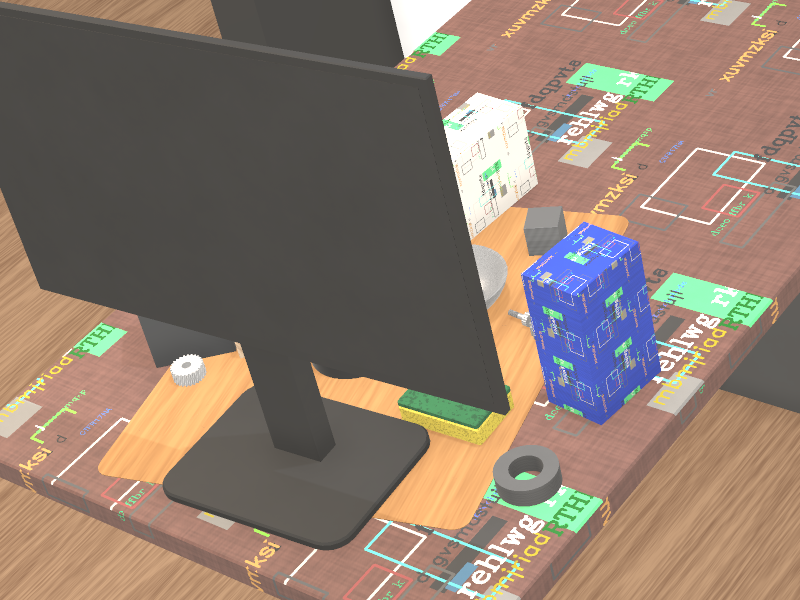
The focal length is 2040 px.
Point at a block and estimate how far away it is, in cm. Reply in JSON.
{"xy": [544, 229], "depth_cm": 208.1}
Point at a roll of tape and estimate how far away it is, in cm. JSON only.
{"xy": [529, 487], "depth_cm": 180.6}
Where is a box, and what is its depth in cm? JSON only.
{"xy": [592, 322], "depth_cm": 181.8}
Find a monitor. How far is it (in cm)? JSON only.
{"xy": [254, 244], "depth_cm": 173.4}
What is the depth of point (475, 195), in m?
2.13
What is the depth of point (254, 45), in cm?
158.3
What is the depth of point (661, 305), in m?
2.00
